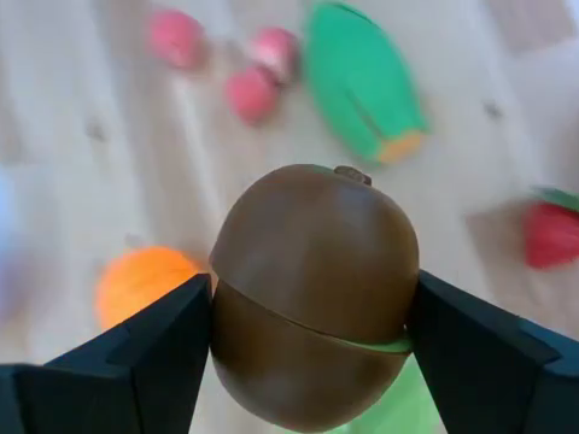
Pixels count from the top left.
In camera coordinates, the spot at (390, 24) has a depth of 22.8 centimeters.
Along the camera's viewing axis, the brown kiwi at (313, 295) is 8.0 centimeters out.
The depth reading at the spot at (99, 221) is 23.4 centimeters.
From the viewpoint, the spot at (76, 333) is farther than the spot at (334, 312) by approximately 14.6 centimeters.
